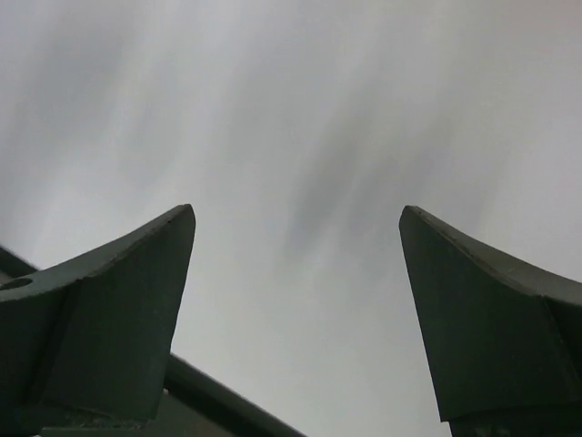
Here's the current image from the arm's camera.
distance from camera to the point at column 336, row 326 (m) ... 0.311
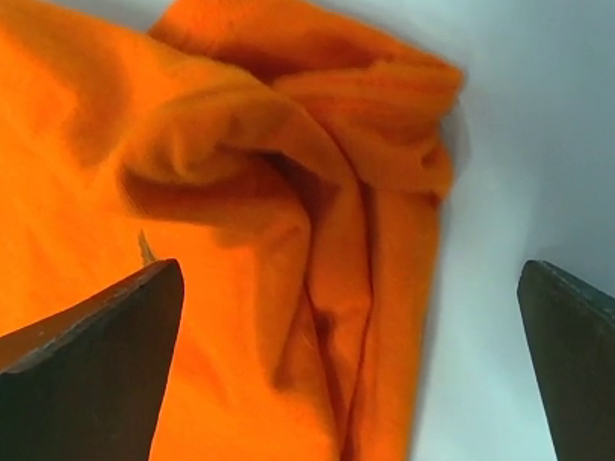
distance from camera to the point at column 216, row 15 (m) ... 0.176
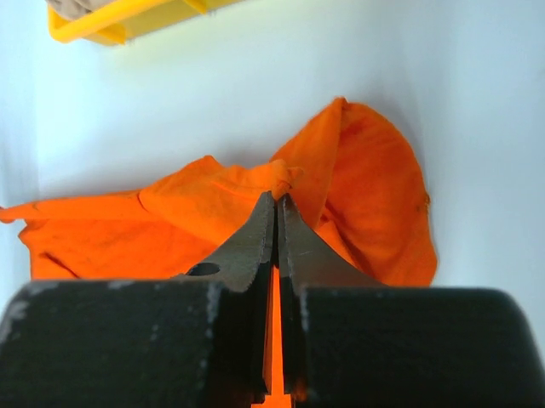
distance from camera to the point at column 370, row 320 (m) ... 0.036
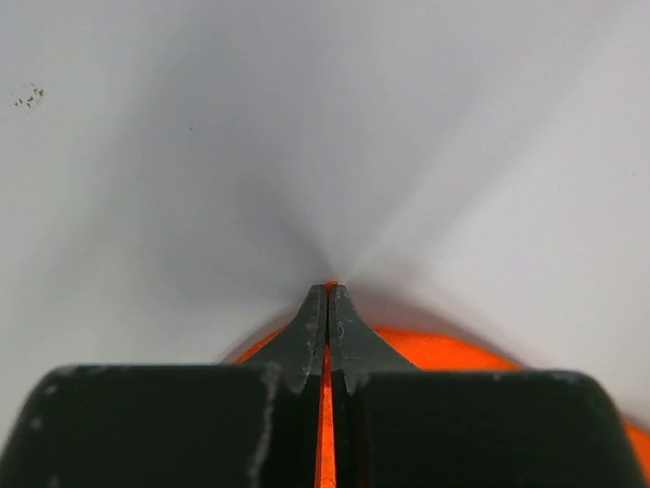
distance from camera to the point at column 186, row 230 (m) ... 0.135
